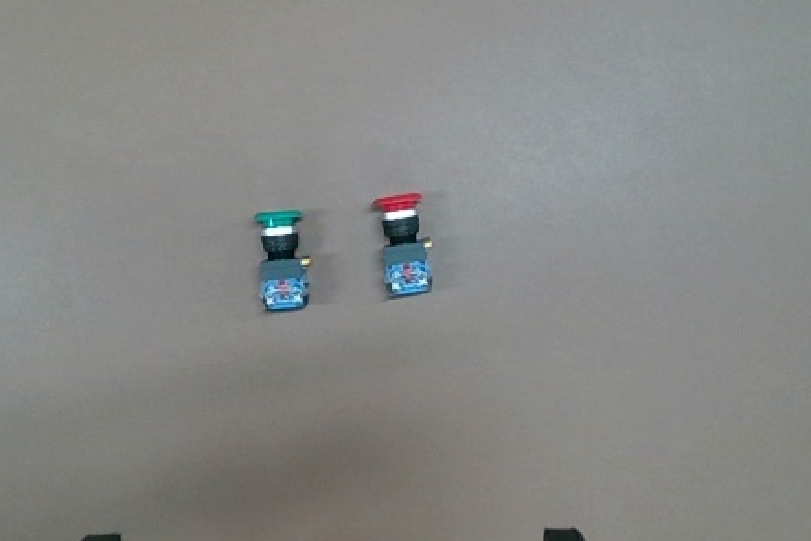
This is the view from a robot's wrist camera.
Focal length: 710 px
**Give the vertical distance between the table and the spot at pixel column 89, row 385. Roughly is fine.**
0 cm

